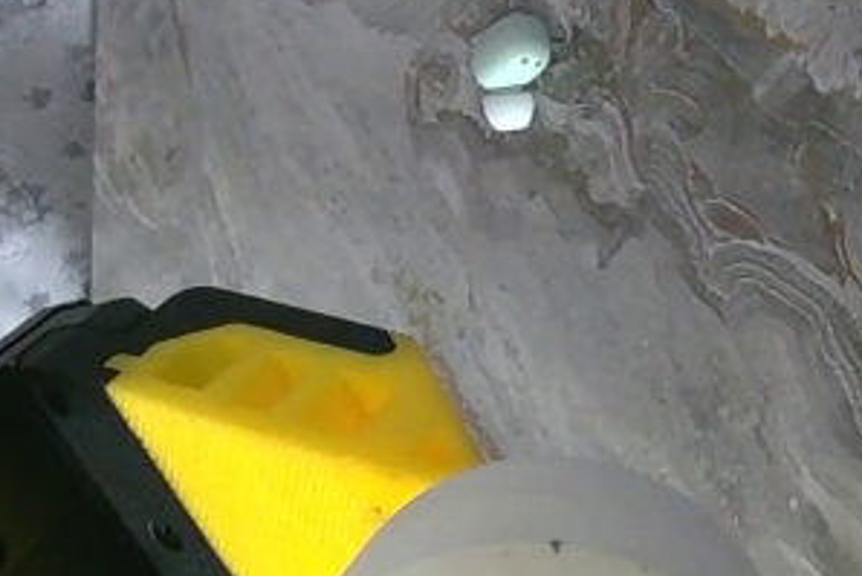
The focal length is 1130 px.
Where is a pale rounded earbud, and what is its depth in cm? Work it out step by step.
Pixel: (510, 56)
Edge pixels: (475, 78), (545, 32)
Apparent size = √((545 - 475)² + (78 - 32)²) = 84 px
Real size ≈ 2.0 cm
Depth = focal length · real size / apparent size = 1130 · 2.0 / 84 = 26.9 cm
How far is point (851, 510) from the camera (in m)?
0.21
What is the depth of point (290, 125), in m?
0.39
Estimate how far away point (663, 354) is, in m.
0.25
